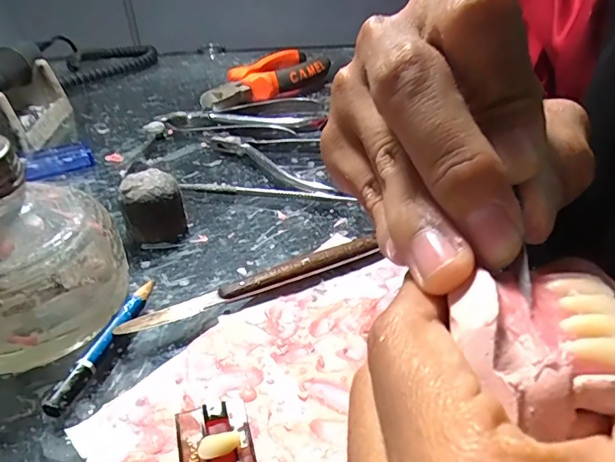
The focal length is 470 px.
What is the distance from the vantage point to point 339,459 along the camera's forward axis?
0.14 metres

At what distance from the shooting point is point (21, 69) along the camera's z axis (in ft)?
1.21

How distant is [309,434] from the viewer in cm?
14.9

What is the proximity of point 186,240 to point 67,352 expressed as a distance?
0.08 meters

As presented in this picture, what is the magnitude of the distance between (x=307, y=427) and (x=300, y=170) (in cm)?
18.2

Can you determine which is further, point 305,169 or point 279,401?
point 305,169

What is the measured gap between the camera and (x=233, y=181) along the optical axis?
292mm

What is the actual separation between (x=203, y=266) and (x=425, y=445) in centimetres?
17.5

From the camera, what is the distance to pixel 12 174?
0.531 feet

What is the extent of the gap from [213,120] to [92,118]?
114 mm

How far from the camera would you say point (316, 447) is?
145 mm

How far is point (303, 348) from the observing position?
17.8 centimetres

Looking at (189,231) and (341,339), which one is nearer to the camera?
(341,339)

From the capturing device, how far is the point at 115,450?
14.3cm

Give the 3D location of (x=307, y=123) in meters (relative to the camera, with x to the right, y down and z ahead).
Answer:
(0.000, -0.080, 0.349)

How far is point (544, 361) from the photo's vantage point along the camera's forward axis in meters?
0.08

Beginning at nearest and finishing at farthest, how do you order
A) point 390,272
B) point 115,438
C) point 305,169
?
point 115,438 < point 390,272 < point 305,169

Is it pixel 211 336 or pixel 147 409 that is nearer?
pixel 147 409

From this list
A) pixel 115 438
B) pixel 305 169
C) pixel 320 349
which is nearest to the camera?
pixel 115 438

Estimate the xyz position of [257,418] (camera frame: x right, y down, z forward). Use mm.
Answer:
(-16, 61, 153)

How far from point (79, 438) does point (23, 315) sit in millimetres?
46

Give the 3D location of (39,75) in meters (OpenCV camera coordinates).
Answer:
(-0.221, -0.128, 0.386)

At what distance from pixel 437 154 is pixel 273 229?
6.22 inches
